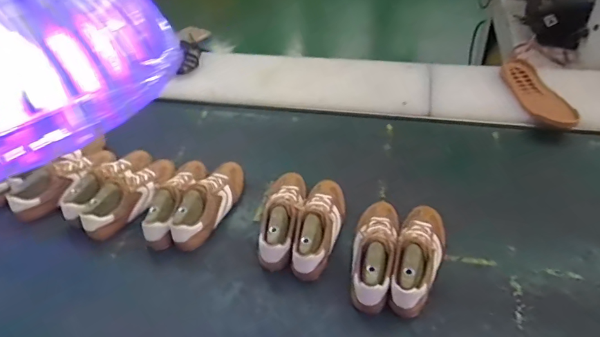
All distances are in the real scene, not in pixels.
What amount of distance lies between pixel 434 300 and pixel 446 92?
0.678 meters

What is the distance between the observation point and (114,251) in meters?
0.926

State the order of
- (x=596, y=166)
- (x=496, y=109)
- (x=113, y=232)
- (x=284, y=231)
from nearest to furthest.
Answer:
(x=284, y=231) < (x=113, y=232) < (x=596, y=166) < (x=496, y=109)

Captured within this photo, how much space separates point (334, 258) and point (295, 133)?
450 mm

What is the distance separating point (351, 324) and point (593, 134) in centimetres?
80.6

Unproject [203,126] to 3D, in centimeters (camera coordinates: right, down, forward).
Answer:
(-28.8, -12.5, 128.2)

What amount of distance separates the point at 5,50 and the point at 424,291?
732 mm

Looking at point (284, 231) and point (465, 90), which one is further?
point (465, 90)

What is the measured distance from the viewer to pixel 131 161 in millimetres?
1083

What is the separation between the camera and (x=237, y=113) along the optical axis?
1.268m

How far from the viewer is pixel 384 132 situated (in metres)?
1.140

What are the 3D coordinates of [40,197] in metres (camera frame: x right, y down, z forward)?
(-0.593, 0.067, 0.986)

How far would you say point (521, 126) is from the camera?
110.8cm

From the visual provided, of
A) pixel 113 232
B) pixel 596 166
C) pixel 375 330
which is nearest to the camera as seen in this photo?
pixel 375 330

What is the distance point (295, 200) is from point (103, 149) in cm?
55.9

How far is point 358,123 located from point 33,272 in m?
0.827

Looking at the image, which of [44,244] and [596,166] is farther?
[596,166]

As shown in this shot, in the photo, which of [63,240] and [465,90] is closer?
[63,240]

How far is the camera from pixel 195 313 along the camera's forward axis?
0.794m

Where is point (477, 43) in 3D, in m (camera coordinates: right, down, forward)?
(0.891, -0.629, 2.170)

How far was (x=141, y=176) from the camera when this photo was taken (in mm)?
1012

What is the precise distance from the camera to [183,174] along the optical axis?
1002 millimetres

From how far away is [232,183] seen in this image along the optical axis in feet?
3.307
